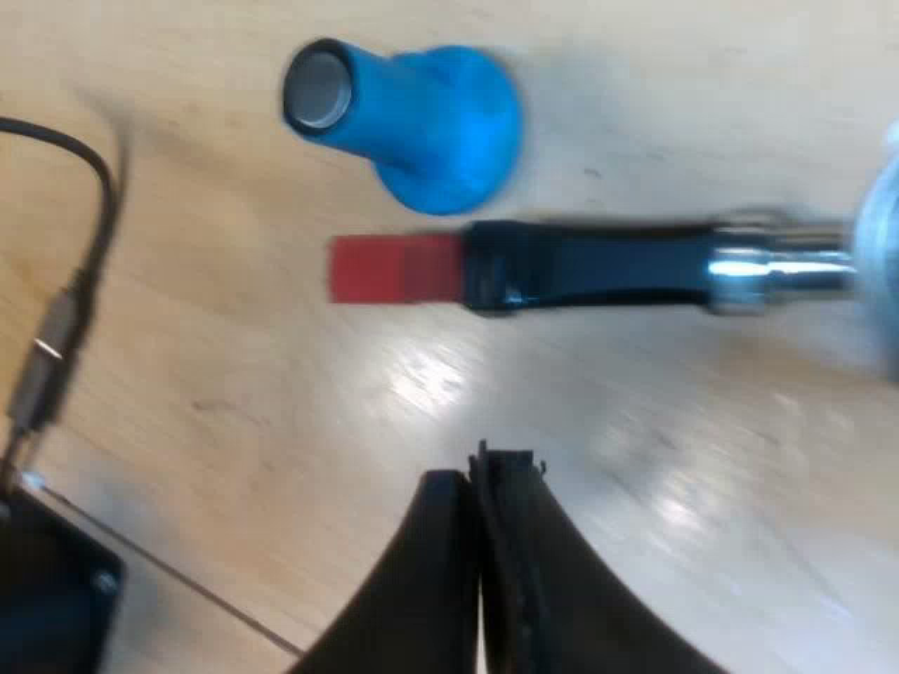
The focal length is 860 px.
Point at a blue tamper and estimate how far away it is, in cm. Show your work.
Pixel: (416, 127)
Edge pixels: (398, 199), (406, 52)
Apparent size = sqrt((406 - 398)^2 + (199 - 52)^2) = 147 px
Actual size: about 4.3 cm
Depth = focal length * actual size / apparent size = 860 * 4.3 / 147 = 25.2 cm
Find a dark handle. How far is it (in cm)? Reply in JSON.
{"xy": [590, 264], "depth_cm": 23.7}
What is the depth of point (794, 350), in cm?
22.8
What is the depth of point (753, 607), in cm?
23.6
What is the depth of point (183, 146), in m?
0.33
